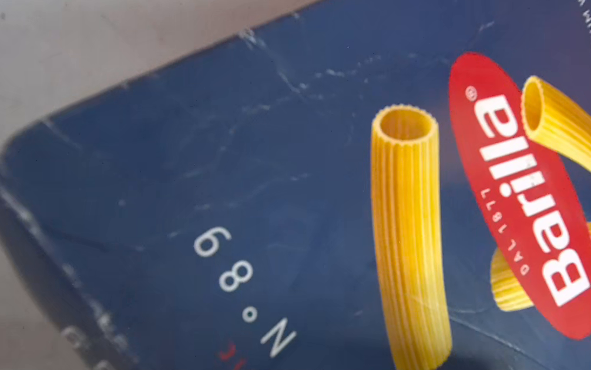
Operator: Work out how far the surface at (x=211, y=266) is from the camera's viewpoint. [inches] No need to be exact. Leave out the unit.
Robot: 3
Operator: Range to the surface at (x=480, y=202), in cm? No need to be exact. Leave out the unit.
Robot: 10
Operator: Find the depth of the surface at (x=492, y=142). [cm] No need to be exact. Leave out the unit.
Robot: 10
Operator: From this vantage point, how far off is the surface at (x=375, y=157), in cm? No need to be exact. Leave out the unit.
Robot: 9
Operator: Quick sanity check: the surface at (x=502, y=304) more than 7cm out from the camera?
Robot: Yes.
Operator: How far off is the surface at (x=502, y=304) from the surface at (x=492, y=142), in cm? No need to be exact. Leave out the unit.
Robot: 4
